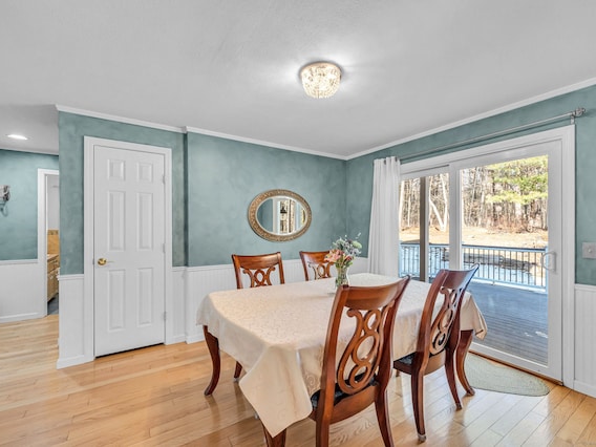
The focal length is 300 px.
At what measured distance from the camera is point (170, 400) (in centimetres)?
224

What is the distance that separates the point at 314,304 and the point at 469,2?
184 cm

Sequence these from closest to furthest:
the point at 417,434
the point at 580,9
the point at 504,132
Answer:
the point at 580,9, the point at 417,434, the point at 504,132

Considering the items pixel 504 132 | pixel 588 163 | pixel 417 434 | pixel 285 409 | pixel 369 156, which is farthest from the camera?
pixel 369 156

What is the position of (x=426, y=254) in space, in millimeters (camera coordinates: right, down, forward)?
(1586, 381, 3652)

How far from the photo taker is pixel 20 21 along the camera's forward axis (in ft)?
5.33

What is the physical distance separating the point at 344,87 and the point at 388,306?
173 centimetres

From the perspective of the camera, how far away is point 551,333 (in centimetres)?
247

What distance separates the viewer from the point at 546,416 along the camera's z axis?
1.99 meters

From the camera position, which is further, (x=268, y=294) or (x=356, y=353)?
(x=268, y=294)

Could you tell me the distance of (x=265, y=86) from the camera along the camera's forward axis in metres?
2.38

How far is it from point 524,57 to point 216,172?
3004 millimetres

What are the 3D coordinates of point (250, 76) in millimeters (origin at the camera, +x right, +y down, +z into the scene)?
(-350, -1090, 2215)

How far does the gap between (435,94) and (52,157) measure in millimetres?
5242

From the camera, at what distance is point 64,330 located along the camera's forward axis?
284cm

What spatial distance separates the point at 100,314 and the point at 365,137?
3523mm

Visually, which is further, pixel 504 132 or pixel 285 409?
pixel 504 132

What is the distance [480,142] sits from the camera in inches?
116

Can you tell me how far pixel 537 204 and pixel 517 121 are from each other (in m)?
0.77

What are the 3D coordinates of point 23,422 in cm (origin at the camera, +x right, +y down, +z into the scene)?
(-182, 132, 201)

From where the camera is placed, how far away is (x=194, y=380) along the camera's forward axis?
100 inches

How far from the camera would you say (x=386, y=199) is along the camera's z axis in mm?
3874
